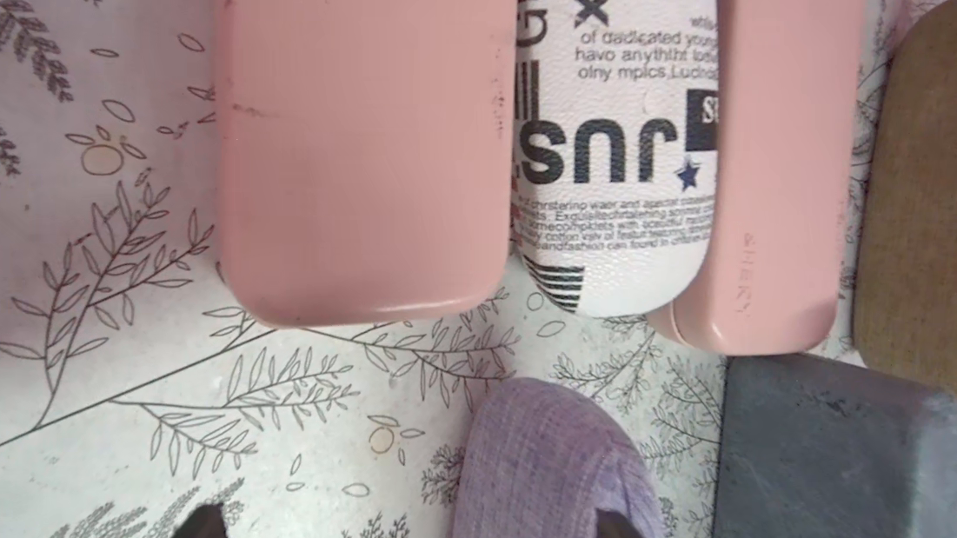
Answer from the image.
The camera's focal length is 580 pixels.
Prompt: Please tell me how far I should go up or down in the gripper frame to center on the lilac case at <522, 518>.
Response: down: 4.0 centimeters

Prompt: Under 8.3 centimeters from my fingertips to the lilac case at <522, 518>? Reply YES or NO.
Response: YES

